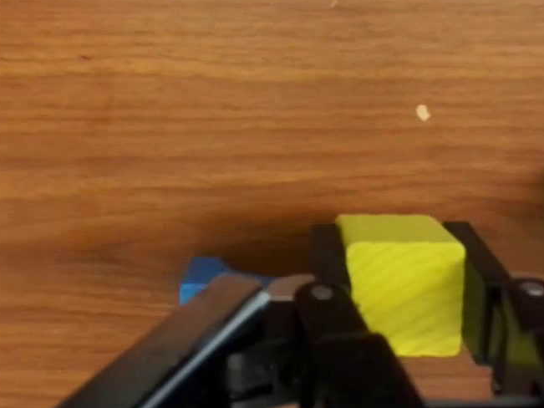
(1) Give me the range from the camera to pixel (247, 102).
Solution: 21.2 cm.
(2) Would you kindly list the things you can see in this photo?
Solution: I can see a yellow block, a partly hidden blue object, a black gripper and a wood-grain surface.
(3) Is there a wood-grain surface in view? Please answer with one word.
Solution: Yes
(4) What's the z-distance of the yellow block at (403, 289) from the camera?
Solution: Approximately 15.0 cm.
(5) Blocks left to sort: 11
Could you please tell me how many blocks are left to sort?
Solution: 11 blocks
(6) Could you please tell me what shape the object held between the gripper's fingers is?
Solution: It looks like a cube.
